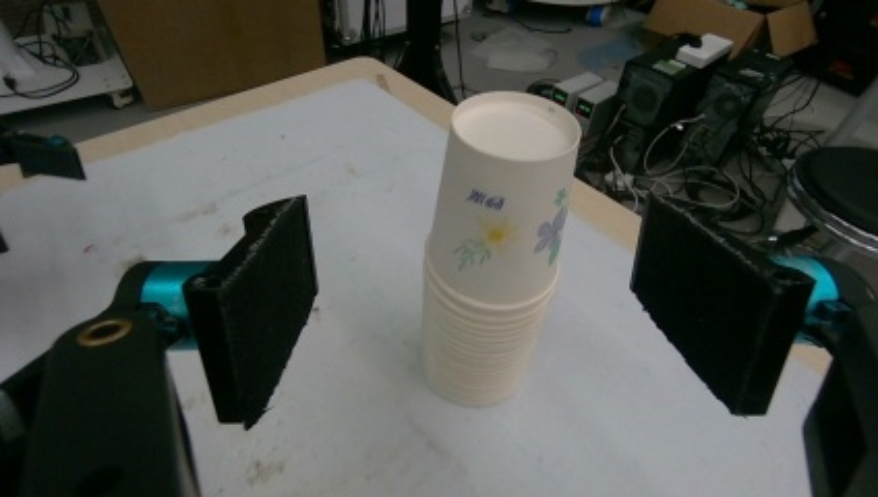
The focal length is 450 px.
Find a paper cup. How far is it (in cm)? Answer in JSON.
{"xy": [514, 137], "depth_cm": 18.3}
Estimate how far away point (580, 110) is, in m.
1.596
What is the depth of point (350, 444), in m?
0.273
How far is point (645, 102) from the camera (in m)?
1.368
